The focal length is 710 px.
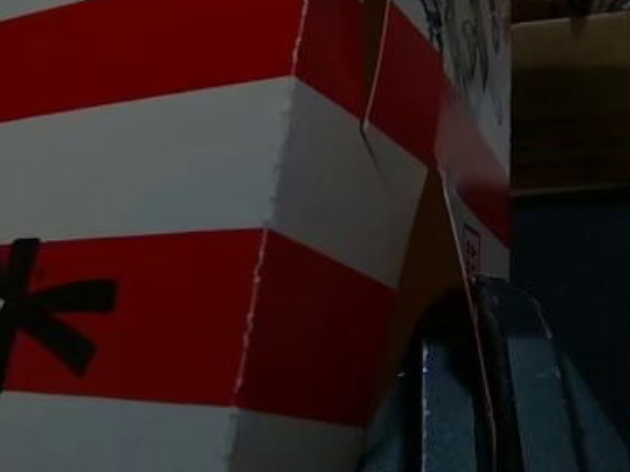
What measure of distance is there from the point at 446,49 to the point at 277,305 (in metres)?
0.061

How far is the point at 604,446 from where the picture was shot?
0.070 meters

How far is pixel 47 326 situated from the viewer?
0.087 metres

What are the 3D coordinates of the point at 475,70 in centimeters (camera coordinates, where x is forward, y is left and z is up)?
(13.4, -3.2, 3.3)

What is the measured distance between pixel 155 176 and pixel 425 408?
4.0 cm

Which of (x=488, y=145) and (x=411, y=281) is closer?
(x=411, y=281)

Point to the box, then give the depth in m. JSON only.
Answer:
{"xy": [167, 180], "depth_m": 0.083}

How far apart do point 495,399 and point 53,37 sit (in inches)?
3.07

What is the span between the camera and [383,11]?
0.094 m

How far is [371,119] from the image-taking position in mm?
89

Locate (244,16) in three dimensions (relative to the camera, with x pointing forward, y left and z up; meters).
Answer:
(0.084, 0.008, 0.026)

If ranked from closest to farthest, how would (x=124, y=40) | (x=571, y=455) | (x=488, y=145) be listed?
(x=571, y=455)
(x=124, y=40)
(x=488, y=145)

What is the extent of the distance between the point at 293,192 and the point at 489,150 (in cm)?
7.7

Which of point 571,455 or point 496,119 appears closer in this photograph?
point 571,455

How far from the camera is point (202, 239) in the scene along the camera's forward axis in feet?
0.253

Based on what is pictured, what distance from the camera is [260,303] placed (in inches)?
2.81

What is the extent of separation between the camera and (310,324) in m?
0.076

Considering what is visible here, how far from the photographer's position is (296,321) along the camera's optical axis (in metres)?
0.075
